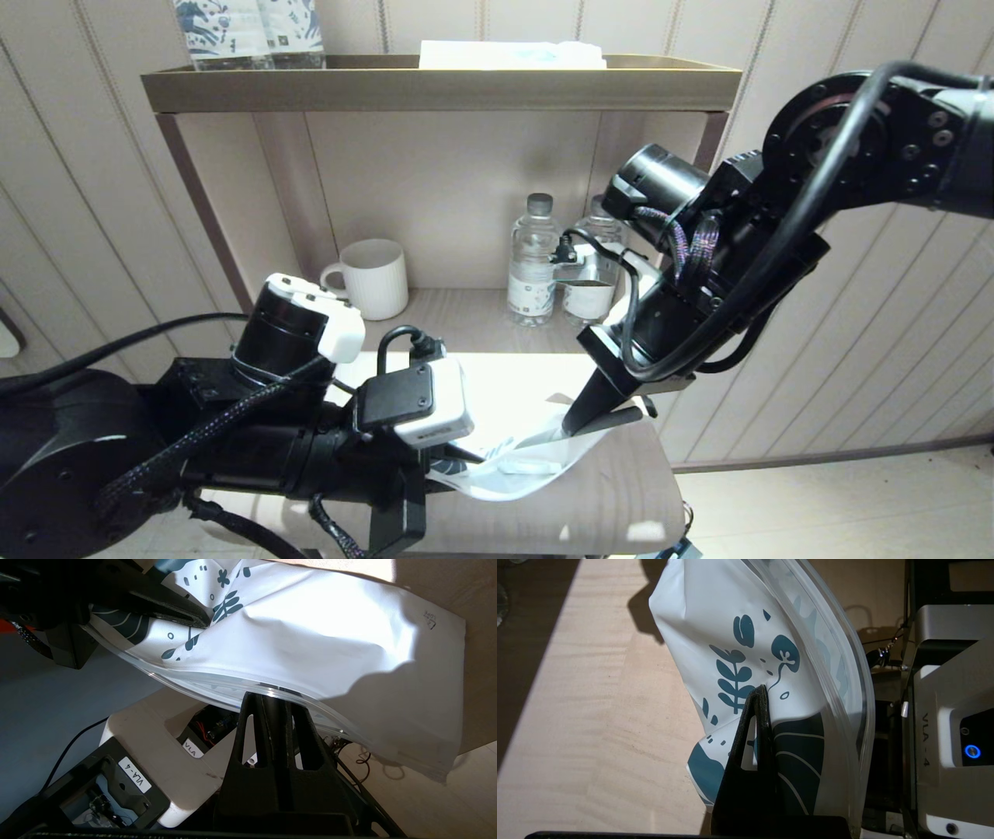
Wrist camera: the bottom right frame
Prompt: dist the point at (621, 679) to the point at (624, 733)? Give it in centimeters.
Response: 5 cm

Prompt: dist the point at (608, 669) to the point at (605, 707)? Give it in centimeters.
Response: 3 cm

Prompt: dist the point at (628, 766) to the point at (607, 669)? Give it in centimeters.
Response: 9 cm

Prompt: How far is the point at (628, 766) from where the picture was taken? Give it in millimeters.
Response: 189 mm

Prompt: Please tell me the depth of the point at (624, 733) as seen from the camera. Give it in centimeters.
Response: 20 cm

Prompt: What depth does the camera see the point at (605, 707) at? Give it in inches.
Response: 8 in

